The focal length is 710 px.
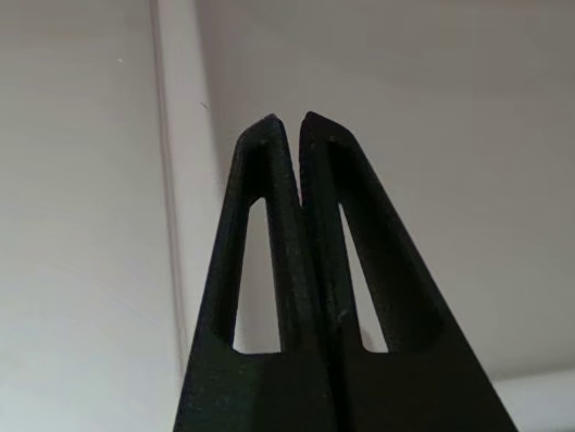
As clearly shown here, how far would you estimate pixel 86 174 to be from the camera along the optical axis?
1.040ft

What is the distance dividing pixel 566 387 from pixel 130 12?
27.8 centimetres

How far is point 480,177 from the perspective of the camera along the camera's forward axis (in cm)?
38.9

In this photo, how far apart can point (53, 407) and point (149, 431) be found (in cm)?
3.8

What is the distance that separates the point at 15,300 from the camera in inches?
11.13

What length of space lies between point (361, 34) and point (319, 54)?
42 millimetres

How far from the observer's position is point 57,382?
0.873 feet

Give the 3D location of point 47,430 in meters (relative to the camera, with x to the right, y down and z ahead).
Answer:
(-0.088, 0.078, 0.256)

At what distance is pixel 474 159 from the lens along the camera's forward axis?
1.302 ft

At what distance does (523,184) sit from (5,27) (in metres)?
0.29

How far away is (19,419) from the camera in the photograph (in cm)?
25.8

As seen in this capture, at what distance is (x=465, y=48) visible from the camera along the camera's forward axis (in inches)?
17.49

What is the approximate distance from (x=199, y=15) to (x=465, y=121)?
0.625ft

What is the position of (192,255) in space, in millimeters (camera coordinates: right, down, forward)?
(-29, 12, 213)

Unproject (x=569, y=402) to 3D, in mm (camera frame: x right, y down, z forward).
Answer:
(83, 55, 220)

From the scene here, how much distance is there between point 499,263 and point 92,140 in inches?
8.19

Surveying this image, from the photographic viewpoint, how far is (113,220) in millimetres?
305

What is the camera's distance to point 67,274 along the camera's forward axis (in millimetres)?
290
